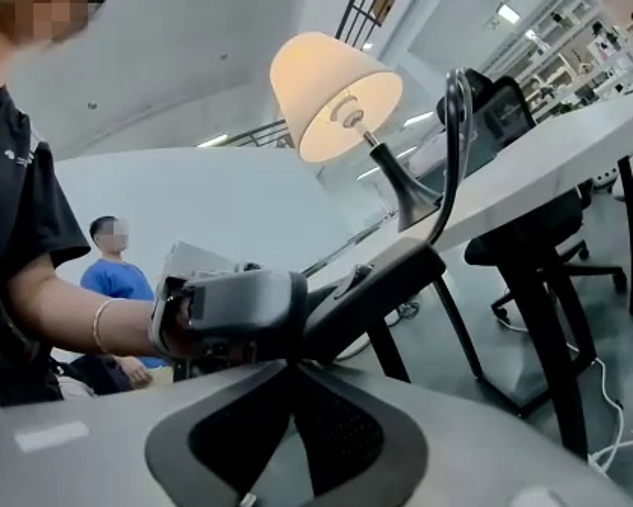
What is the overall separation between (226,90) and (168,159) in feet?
11.359

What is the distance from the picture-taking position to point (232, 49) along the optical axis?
343.0 cm

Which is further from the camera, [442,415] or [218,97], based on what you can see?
[218,97]

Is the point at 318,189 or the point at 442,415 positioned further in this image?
the point at 318,189

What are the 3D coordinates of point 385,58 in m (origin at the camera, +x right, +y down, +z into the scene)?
(1.010, -2.711, 2.575)

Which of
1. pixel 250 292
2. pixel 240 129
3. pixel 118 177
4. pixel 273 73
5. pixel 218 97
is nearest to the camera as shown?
pixel 250 292

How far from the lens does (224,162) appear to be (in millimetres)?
2256

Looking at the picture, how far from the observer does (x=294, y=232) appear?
2.254 m

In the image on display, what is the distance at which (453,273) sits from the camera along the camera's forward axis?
1.988m

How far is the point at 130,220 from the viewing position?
68.97 inches

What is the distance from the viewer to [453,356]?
1056 mm

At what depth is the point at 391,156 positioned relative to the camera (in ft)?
1.116

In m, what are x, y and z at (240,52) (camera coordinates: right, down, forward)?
(-1.472, -4.081, 3.567)

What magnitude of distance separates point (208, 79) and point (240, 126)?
1427mm

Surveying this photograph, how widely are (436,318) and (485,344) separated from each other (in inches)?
21.42

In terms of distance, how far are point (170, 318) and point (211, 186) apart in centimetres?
230.8

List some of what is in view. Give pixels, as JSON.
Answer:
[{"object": "cord", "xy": [447, 170]}]

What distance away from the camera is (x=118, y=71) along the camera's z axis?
2.506 meters
